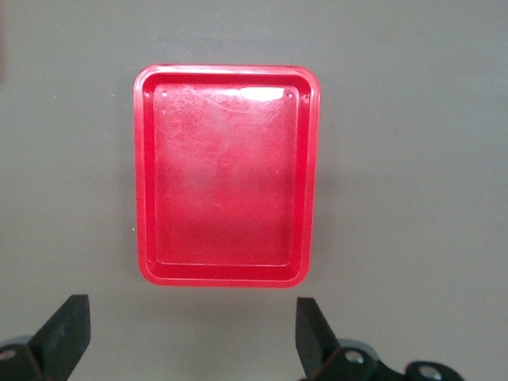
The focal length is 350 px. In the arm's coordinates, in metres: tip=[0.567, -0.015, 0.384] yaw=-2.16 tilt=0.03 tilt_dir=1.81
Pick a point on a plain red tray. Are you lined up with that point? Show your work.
Plain red tray: pixel (226, 175)
Spot straight below the gripper: (215, 180)
Error right in the picture ≈ 0.017 m
Error up in the picture ≈ 0.008 m
Picture right, in the arm's axes = (cos(yaw), sin(yaw)) = (cos(-2.16), sin(-2.16)) = (-0.556, -0.831)
Picture up, in the arm's axes = (-sin(yaw), cos(yaw)) = (0.831, -0.556)
Move = error right × picture right + error up × picture up = 0.017 × (-0.556, -0.831) + 0.008 × (0.831, -0.556) = (-0.003, -0.019) m
Goal = tip + move = (0.567, -0.015) + (-0.003, -0.019) = (0.564, -0.034) m
Length of the move = √((-0.003)² + (-0.019)²) = 0.019 m
Lined up (within 0.02 m)? 0.019 < 0.02, so yes
